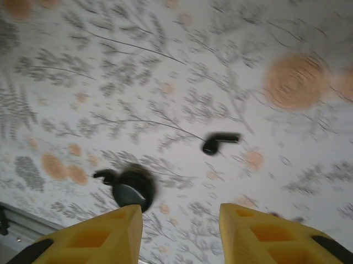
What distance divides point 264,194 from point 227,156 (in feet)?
0.154

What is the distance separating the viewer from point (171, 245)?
258 mm

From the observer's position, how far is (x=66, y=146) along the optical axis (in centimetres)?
25.8

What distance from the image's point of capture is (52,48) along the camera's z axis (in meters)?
0.210

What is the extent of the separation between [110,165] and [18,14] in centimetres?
17.6

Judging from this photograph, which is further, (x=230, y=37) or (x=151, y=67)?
(x=151, y=67)

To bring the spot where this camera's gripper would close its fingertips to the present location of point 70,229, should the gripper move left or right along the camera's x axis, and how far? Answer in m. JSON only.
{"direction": "left", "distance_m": 0.036}

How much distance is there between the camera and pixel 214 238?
0.229m

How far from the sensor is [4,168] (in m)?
0.330

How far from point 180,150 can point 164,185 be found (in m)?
0.048

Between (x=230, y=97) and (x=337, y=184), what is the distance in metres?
0.105

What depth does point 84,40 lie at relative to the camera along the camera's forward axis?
0.194 metres

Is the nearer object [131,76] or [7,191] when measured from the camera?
[131,76]

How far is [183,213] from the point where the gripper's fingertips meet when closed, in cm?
14.7

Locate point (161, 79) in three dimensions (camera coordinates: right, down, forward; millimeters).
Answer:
(-14, -45, 181)

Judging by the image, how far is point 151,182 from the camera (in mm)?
230

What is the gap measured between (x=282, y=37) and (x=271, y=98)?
42mm

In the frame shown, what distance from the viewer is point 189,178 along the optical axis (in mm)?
210

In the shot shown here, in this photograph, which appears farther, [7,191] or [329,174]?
[7,191]

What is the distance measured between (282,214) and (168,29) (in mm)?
183

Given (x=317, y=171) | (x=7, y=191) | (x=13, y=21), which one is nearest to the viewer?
(x=317, y=171)

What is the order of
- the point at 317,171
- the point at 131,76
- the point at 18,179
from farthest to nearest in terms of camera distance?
the point at 18,179, the point at 131,76, the point at 317,171

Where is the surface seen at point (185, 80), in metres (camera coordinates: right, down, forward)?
(0.006, -0.042, 0.174)

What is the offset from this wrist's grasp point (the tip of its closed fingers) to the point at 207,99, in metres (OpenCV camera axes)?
(0.023, -0.061, 0.081)

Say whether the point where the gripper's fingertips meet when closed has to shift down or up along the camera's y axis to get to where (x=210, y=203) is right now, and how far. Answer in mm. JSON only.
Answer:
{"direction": "down", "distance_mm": 35}

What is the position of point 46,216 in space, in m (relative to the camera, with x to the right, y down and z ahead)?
(-0.210, 0.135, 0.340)

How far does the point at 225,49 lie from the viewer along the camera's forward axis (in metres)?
0.155
